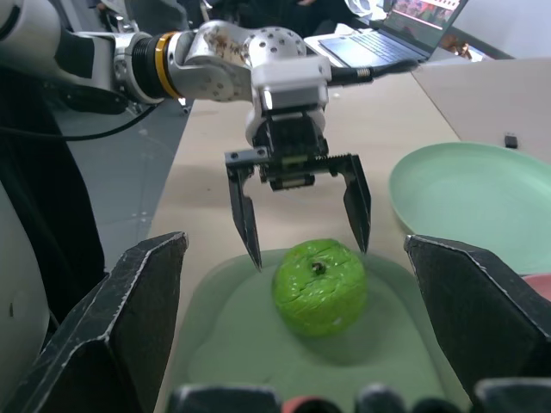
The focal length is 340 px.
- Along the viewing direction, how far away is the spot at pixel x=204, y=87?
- 32.4 centimeters.
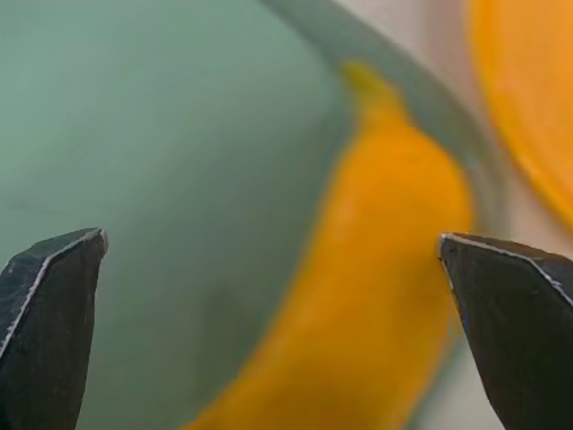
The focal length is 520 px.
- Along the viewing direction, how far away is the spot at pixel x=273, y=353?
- 10.6 centimeters.
